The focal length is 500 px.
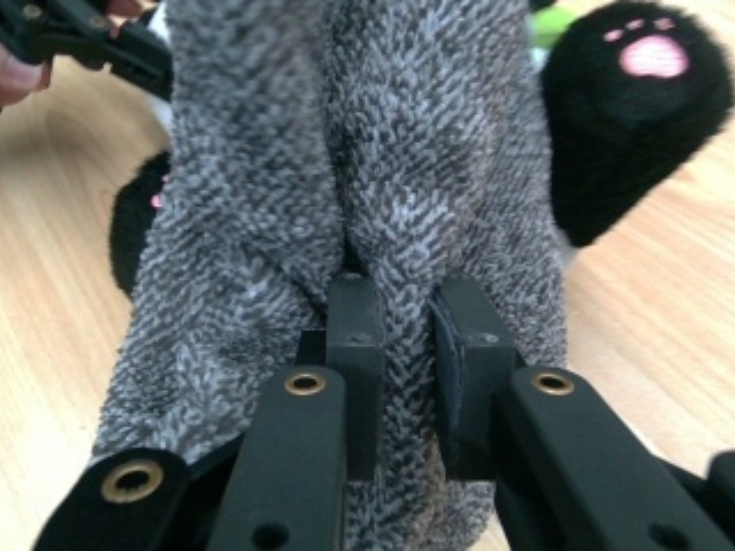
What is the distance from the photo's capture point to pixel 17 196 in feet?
0.933

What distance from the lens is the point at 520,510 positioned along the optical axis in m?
0.067

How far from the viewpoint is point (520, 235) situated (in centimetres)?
12.1

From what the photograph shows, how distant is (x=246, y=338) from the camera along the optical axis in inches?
3.80

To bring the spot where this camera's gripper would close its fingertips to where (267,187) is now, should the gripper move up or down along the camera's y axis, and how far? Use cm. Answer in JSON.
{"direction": "up", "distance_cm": 2.2}

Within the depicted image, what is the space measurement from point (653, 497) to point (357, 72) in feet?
0.247

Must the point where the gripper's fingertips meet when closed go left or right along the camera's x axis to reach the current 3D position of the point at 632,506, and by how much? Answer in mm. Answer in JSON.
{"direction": "right", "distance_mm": 20}

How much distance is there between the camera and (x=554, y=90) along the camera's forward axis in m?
0.102

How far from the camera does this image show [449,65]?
8.5cm

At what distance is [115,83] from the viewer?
12.68 inches

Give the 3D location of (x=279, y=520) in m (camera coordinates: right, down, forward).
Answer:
(-0.009, 0.024, 0.048)

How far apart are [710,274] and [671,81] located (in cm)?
14.2

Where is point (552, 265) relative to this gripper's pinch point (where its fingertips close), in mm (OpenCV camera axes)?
(40, -9, 14)

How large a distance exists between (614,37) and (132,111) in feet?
0.939

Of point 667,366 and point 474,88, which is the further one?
point 667,366

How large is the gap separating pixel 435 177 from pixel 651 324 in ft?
0.530

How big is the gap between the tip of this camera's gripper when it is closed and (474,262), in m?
0.021

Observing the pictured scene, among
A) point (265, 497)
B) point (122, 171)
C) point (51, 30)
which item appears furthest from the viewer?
point (122, 171)

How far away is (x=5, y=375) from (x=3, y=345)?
1.7 cm

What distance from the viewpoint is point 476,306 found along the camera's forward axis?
87 millimetres

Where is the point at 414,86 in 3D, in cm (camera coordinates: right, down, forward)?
(0.8, -3.2, 8.6)

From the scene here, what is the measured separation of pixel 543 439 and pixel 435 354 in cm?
3.2

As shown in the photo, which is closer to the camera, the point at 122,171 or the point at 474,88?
the point at 474,88

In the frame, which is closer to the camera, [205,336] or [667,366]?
[205,336]

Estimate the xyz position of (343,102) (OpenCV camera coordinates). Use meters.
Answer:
(-0.004, -0.031, 0.089)

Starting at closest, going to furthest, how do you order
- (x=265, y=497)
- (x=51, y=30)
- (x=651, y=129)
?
(x=265, y=497) < (x=651, y=129) < (x=51, y=30)

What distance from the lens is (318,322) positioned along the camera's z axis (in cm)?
10.1
